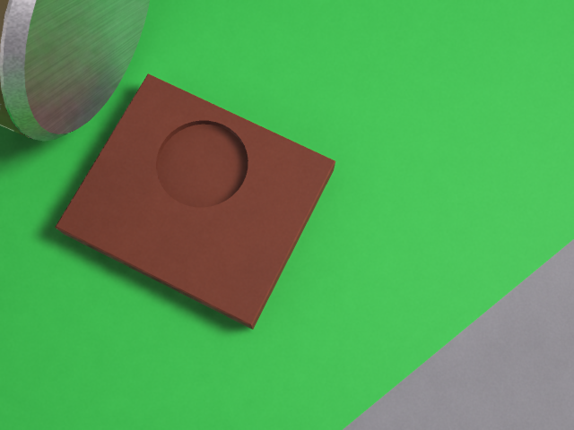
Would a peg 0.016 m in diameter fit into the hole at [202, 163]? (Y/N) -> Y.
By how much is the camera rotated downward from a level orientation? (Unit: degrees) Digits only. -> 75
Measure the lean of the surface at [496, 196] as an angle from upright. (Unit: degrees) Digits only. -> 90
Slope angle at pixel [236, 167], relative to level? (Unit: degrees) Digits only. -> 0
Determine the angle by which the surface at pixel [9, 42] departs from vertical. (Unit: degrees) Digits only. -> 33
